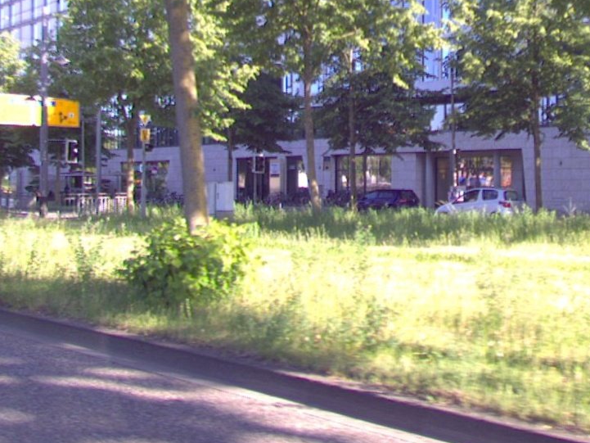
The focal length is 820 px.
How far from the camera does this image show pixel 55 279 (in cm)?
1064

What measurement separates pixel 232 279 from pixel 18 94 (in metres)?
55.7

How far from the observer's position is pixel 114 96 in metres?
31.0

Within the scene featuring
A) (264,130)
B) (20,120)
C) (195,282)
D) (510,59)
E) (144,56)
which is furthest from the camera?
(20,120)

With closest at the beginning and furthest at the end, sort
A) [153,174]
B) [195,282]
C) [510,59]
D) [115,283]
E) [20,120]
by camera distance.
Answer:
[195,282] → [115,283] → [510,59] → [20,120] → [153,174]

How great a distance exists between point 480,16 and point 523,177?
17.2 metres

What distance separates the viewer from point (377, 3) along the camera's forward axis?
21576mm

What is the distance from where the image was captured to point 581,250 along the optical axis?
49.2 ft

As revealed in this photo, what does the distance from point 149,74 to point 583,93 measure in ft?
56.4

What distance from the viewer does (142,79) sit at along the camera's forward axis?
93.6 feet

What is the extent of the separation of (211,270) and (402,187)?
4737 cm

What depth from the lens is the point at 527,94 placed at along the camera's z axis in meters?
32.9

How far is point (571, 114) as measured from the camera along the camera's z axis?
3110 centimetres

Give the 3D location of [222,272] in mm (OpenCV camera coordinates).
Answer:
(-674, 471, 8108)

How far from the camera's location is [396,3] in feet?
76.2

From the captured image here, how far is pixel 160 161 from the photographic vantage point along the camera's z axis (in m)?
74.9

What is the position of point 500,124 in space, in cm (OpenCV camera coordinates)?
(814, -371, 3154)

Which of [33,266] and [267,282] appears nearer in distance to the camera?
[267,282]

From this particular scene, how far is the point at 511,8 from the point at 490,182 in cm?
2115

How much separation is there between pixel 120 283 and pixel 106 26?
20721mm

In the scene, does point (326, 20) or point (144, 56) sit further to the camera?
point (144, 56)

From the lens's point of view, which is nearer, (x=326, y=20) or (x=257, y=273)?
(x=257, y=273)

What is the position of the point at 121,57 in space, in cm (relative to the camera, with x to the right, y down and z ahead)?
(-573, -533, 2782)
